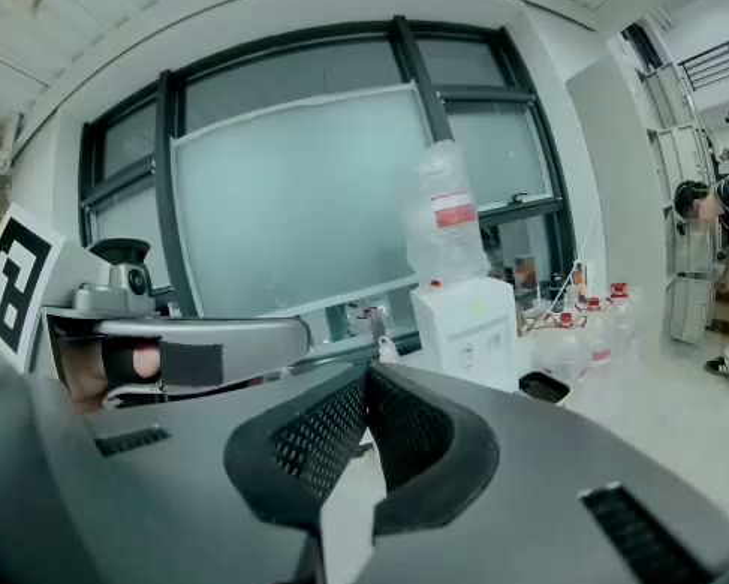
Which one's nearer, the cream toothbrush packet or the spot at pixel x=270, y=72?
This photo doesn't show any cream toothbrush packet.
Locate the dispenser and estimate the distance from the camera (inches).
x=467, y=324, 26.6in
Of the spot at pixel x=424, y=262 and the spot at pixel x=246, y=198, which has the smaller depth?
That's the spot at pixel x=424, y=262.
